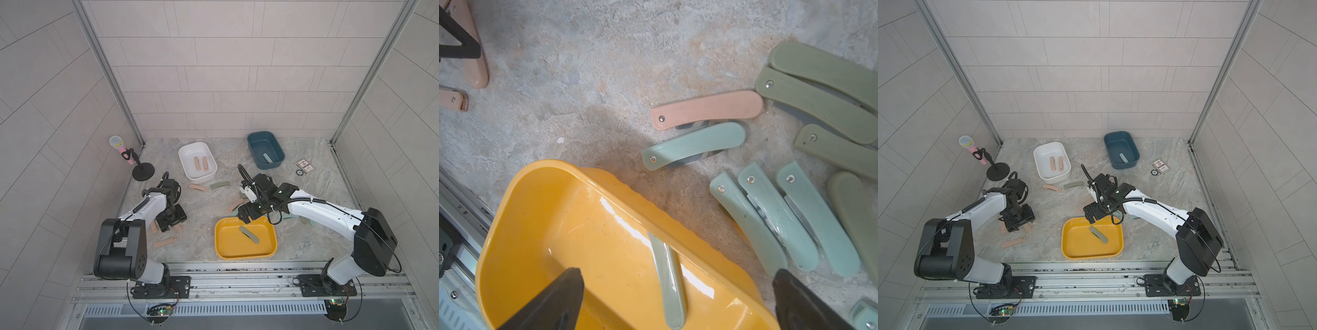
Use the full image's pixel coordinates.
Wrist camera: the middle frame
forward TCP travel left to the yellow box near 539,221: 9.3 cm
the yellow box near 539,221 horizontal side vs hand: Left
